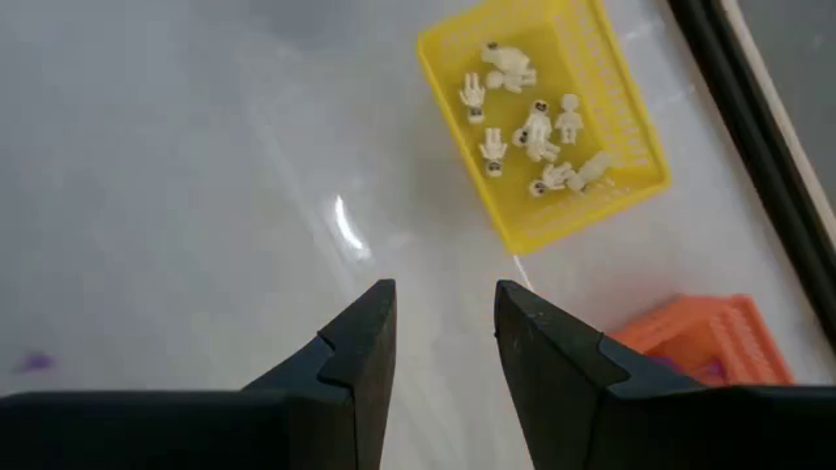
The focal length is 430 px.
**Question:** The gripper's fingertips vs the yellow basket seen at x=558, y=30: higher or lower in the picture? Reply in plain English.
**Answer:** In the picture, the gripper's fingertips appear lower than the yellow basket seen at x=558, y=30.

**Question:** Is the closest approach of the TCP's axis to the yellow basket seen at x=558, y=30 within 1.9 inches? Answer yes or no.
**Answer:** No.

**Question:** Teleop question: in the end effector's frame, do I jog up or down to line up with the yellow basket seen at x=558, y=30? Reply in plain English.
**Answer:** Move up.

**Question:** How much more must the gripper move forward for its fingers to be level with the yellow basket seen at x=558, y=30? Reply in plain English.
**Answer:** That'd be 9.1 inches.

